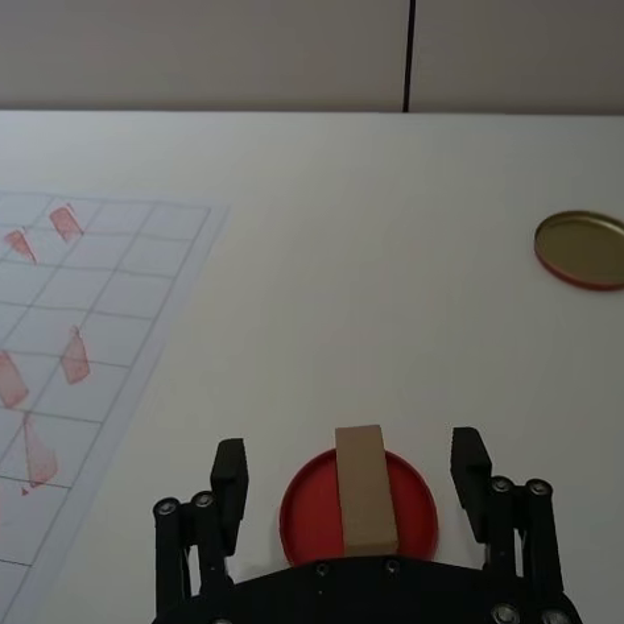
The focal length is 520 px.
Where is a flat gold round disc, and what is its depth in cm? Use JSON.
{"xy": [592, 247], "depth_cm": 31.8}
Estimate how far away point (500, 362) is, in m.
0.271
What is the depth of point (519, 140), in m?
0.391
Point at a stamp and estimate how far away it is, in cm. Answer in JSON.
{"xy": [364, 490], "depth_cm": 19.1}
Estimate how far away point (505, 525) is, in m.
0.143
